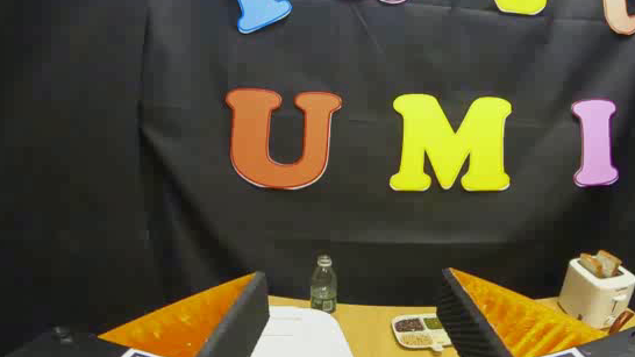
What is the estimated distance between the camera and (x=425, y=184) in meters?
0.92

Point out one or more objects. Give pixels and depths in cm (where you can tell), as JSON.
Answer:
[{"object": "divided dish", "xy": [420, 330], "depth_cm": 71.3}, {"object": "glass bottle", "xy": [322, 284]}, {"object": "toaster", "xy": [597, 290], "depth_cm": 56.7}]

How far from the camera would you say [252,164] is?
0.94 metres

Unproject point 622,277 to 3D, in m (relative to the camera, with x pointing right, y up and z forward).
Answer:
(0.615, -0.278, 0.559)

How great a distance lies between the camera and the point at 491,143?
2.916ft

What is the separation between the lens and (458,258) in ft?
2.99

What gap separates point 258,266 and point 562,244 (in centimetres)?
84.7

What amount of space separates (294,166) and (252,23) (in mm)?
448

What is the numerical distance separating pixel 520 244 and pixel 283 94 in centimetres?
79.1

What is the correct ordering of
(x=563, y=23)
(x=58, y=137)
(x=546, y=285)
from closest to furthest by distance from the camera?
(x=58, y=137) < (x=563, y=23) < (x=546, y=285)

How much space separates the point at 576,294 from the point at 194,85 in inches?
43.70

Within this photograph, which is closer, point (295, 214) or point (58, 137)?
point (58, 137)

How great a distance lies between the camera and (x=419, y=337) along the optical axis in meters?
0.68

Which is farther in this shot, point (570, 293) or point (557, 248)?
point (557, 248)

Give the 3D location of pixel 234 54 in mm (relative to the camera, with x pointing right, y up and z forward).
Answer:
(-231, 366, 922)

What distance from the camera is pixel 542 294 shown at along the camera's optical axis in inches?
35.82

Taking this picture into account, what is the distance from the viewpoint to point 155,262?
97.1cm

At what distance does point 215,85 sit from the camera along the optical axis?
3.065 ft
